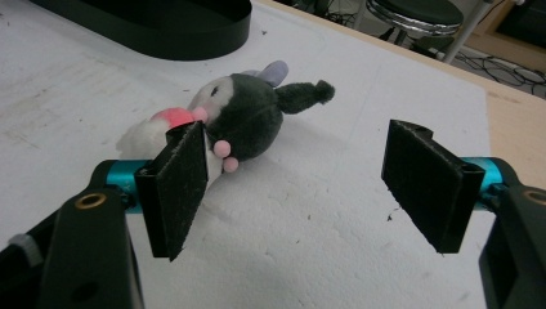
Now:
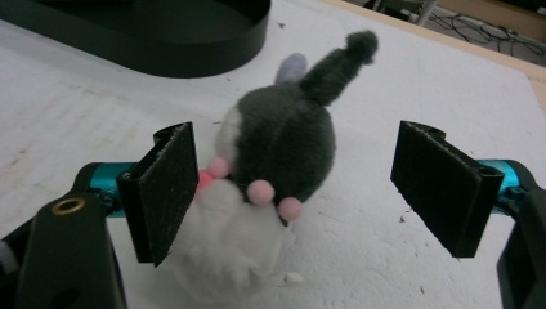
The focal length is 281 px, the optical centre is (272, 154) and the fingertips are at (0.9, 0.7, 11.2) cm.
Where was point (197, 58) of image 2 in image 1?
[181, 45]
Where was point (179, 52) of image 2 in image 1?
[167, 38]
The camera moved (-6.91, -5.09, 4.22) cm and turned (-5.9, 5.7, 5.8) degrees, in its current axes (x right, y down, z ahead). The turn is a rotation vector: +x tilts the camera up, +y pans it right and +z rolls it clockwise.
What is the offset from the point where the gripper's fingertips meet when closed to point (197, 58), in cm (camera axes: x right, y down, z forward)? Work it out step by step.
Match in image 1: (181, 45)
Lens distortion: small
Corrected for the turn = (181, 45) rotated by (5.9, -5.7, -5.8) degrees = (131, 17)
Parallax in x = 131 - 197 = -66 px
Pixels from centre = 131 - 272 = -141 px
Depth = (focal length * move right - pixels from centre * move ahead) / parallax = (281 * (-6.91) - (-141) * 4.22) / (-66) = (-1941.71 - (-595.02)) / (-66) = -1346.69 / (-66) = 20.4 cm
Right of the camera = (x - centre x) * depth / focal length = (197 - 272) * 20.4 / 281 = -5.4 cm
Down from the camera = (y - centre y) * depth / focal length = (58 - 154) * 20.4 / 281 = -7.0 cm
From the fingertips = (right, down, depth) - fingertips = (-5.4, -7.0, 20.4) - (0.9, 0.7, 11.2) = (-6.3, -7.7, 9.2) cm
Between the fingers? no
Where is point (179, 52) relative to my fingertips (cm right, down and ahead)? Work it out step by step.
Match in image 1: (167, 38)
Lens distortion: small
Corrected for the turn = (167, 38) rotated by (5.9, -5.7, -5.8) degrees = (113, 10)
Parallax in x = 113 - 179 = -66 px
Pixels from centre = 113 - 272 = -159 px
Depth = (focal length * move right - pixels from centre * move ahead) / parallax = (281 * (-6.91) - (-159) * 4.22) / (-66) = (-1941.71 - (-670.98)) / (-66) = -1270.73 / (-66) = 19.3 cm
Right of the camera = (x - centre x) * depth / focal length = (179 - 272) * 19.3 / 281 = -6.4 cm
Down from the camera = (y - centre y) * depth / focal length = (52 - 154) * 19.3 / 281 = -7.0 cm
From the fingertips = (right, down, depth) - fingertips = (-6.4, -7.0, 19.3) - (0.9, 0.7, 11.2) = (-7.3, -7.7, 8.1) cm
Between the fingers? no
